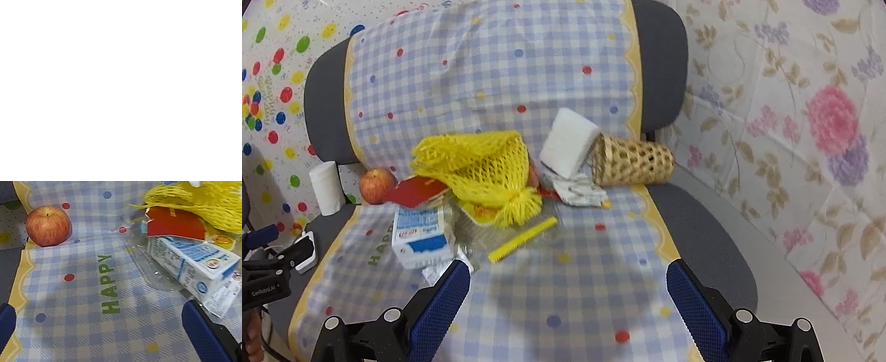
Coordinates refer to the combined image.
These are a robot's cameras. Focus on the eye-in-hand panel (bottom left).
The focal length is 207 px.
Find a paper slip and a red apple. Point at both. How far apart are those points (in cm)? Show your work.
Paper slip: at (224, 301), depth ≈ 22.9 cm
Red apple: at (48, 230), depth ≈ 34.9 cm
Offset across the image ≈ 27.0 cm
Depth offset = 34.9 - 22.9 = 12.0 cm
Straight-line distance = sqrt(offset across the image^2 + depth offset^2) = sqrt(27.0^2 + 12.0^2) = 29.5 cm
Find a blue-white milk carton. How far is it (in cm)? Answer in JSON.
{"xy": [194, 264], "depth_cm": 20.1}
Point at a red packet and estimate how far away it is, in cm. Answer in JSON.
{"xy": [176, 224], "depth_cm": 24.8}
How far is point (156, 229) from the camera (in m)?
0.24
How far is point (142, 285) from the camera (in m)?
0.28
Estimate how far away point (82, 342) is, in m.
0.23
